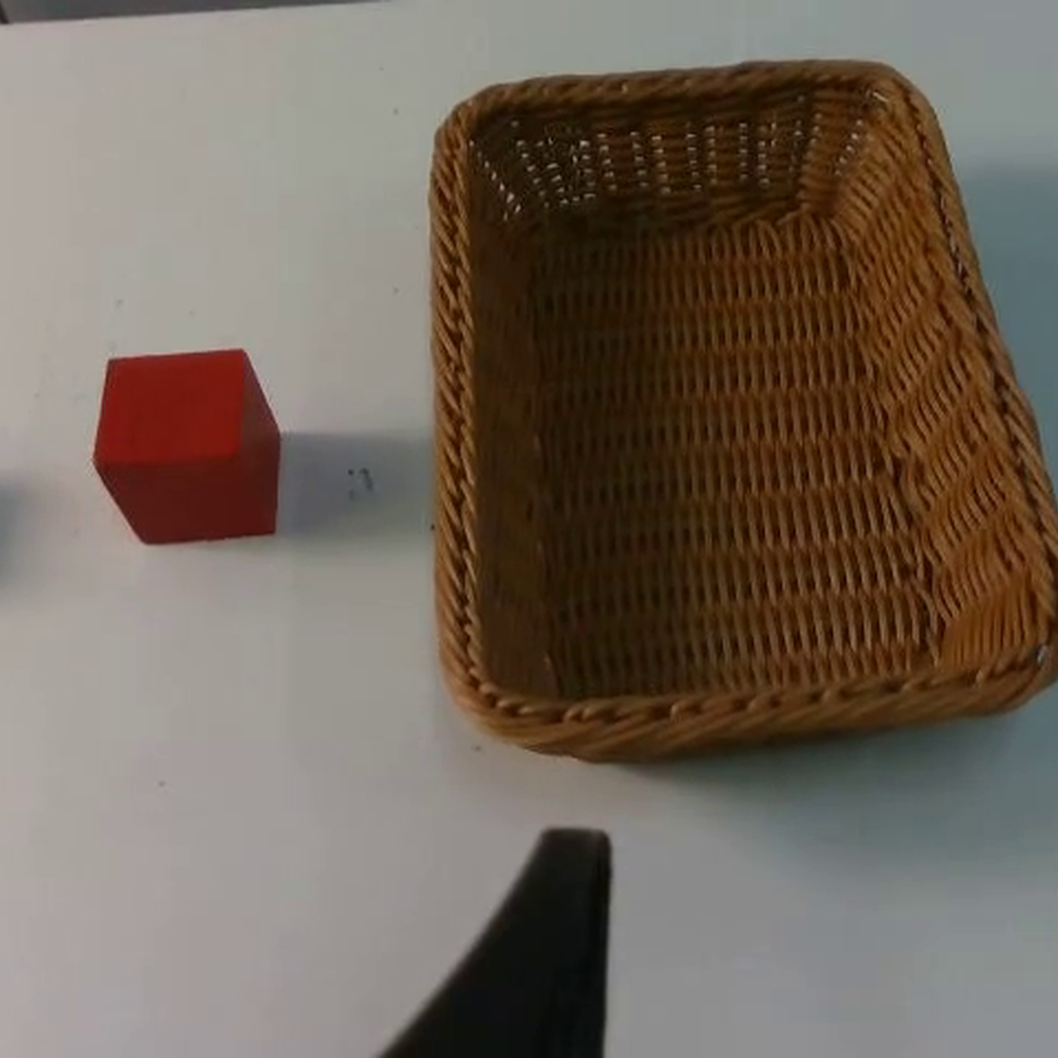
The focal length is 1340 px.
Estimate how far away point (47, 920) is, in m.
0.43
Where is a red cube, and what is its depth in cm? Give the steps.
Position in the image: (188, 430)
Endpoints: (95, 454), (279, 440)
Size in pixels = √((279 - 95)² + (454 - 440)²) = 185 px
True size ≈ 7.0 cm
Depth = focal length × true size / size in pixels = 1340 × 7.0 / 185 = 50.7 cm
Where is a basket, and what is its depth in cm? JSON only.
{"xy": [746, 508], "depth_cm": 51.1}
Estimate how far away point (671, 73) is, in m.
0.55
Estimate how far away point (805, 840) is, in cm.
44.4
